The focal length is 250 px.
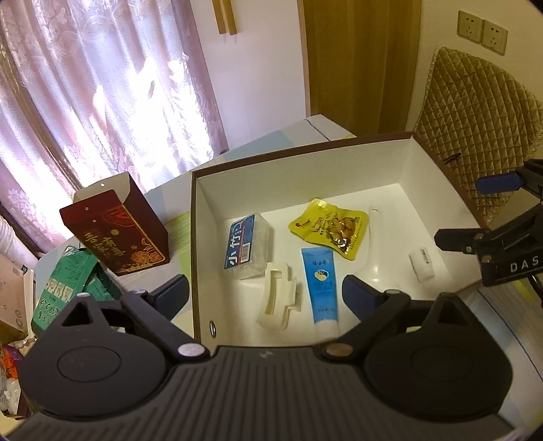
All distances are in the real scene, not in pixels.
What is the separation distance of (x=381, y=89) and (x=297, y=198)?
0.534m

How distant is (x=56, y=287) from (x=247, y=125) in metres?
0.931

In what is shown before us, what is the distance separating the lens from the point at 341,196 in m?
0.416

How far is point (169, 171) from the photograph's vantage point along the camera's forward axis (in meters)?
1.448

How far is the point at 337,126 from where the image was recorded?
55.2 centimetres

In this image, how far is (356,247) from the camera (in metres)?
0.348

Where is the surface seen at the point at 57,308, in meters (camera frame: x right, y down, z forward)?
(-0.355, 0.159, 0.300)

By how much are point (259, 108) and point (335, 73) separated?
1.178ft

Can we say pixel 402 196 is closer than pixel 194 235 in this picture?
No

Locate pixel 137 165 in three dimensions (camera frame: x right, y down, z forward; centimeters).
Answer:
(-73.7, -29.1, 130.1)

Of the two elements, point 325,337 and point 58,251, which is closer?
point 325,337

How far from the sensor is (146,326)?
0.068 meters

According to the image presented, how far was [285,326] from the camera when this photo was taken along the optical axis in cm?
29.7

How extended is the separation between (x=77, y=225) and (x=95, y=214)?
37 mm

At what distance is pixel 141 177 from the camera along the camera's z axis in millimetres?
1366

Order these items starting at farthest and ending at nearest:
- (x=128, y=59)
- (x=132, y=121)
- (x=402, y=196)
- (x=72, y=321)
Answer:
(x=132, y=121)
(x=128, y=59)
(x=402, y=196)
(x=72, y=321)

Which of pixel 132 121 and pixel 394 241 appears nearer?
pixel 394 241

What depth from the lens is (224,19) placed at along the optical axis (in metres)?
0.621

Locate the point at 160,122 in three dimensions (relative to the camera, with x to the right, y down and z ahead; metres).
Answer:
(-0.561, -0.498, 1.207)

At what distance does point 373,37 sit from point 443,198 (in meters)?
0.493

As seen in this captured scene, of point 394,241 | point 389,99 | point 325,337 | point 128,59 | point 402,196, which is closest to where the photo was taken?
point 325,337

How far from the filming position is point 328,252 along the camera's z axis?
351mm

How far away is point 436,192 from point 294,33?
438 mm
